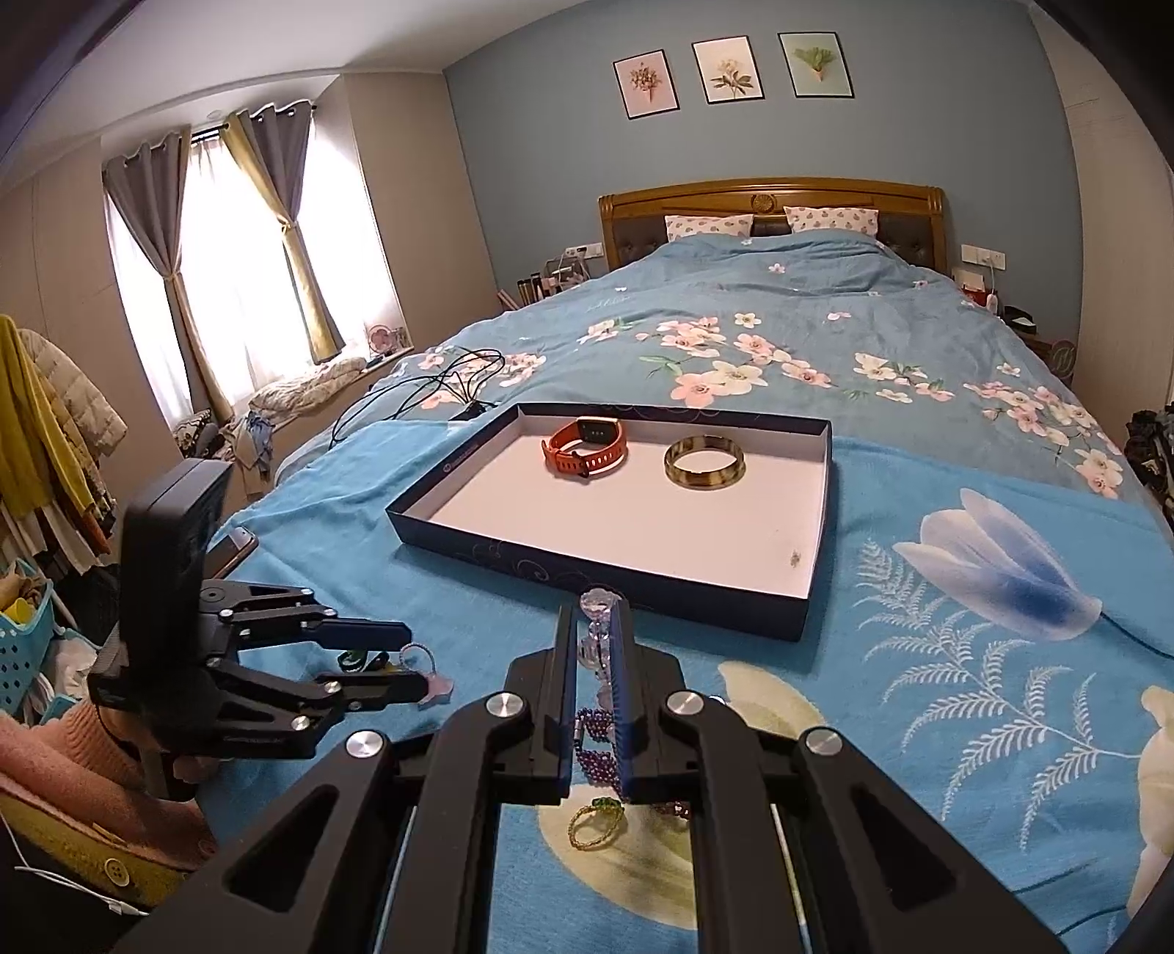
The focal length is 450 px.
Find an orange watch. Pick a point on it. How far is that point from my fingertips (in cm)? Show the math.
Where the fingertips would meet: pixel (593, 632), depth ≈ 12.9 cm
Orange watch: pixel (577, 465), depth ≈ 35.5 cm
Ahead = object depth - fingertip depth = 35.5 - 12.9 = 22.6 cm
Right of the fingertips ≈ -1.1 cm
Down from the fingertips ≈ -7.0 cm
Total distance = sqrt(ahead^2 + right^2 + down^2) = sqrt(22.6^2 + (-1.1)^2 + (-7.0)^2) = 23.7 cm
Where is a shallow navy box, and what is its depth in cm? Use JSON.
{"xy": [731, 555], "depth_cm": 25.8}
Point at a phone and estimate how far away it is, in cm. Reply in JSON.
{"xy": [238, 544], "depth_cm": 38.1}
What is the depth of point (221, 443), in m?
1.596
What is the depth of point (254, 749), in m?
0.120
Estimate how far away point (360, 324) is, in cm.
234.4
